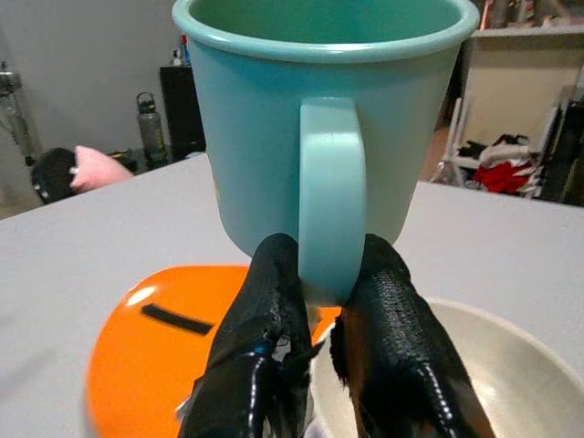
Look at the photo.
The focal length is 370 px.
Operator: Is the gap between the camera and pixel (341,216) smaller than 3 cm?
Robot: no
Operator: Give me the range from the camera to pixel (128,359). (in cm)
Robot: 29.6 cm
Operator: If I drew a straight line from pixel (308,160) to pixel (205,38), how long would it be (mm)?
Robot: 40 mm
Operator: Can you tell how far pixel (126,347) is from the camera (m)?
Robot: 0.306 m
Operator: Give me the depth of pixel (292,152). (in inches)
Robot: 3.7 in
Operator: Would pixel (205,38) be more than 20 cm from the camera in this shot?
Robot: no
